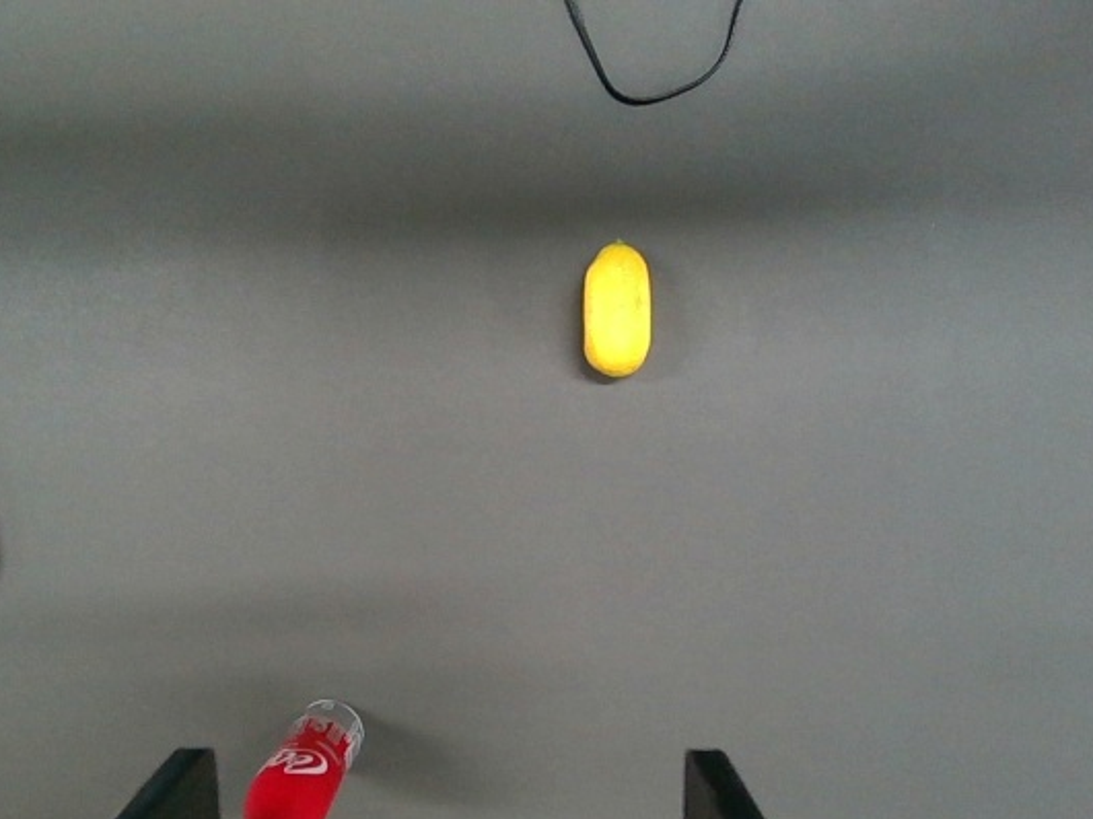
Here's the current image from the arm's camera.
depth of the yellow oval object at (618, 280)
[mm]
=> ~508 millimetres
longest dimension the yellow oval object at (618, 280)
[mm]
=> ~86 millimetres
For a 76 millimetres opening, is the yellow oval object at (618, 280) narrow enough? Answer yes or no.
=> yes
